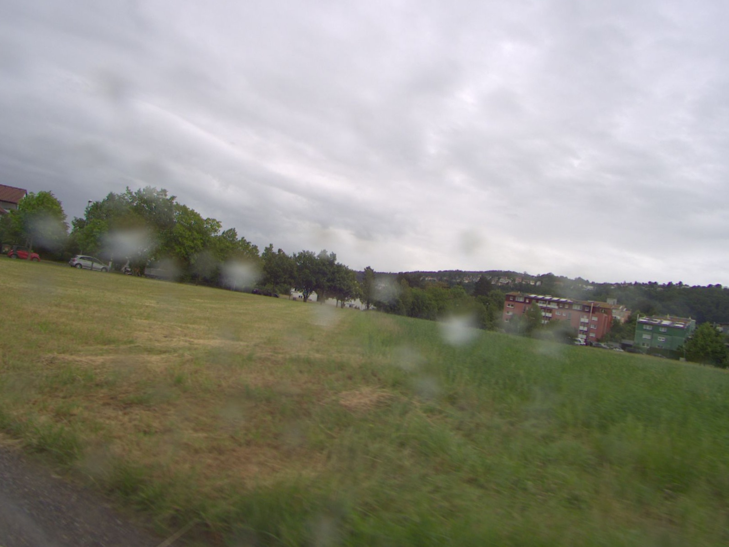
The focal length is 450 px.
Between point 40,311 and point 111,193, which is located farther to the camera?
point 111,193

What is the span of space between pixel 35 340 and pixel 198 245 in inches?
1963

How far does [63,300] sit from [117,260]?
5946 cm

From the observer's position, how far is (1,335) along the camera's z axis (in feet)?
21.0

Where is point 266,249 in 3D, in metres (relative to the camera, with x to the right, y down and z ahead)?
(-17.41, -4.01, 79.08)

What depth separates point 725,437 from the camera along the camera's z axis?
5.14 m

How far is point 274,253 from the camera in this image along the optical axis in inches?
2716

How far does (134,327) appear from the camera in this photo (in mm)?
9345

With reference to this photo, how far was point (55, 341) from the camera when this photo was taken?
22.1 feet

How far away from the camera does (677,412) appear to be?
6604 millimetres

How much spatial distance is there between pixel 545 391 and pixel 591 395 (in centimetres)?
62

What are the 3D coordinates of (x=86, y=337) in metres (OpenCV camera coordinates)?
(-4.60, 1.02, 7.20)

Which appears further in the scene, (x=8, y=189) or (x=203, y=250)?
(x=8, y=189)

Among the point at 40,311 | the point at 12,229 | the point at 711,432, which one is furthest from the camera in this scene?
the point at 12,229

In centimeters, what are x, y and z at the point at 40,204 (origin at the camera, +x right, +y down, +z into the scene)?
(-3316, -673, 4484)

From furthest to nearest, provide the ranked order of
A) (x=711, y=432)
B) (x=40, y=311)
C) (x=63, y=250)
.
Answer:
(x=63, y=250) → (x=40, y=311) → (x=711, y=432)

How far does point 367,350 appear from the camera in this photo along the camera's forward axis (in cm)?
988

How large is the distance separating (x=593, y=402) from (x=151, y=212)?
54.8m

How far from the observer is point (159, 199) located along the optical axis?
54199mm

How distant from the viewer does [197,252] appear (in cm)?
5558

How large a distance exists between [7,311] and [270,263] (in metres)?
58.8

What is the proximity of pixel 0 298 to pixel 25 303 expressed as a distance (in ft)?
2.50

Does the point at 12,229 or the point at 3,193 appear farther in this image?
the point at 3,193
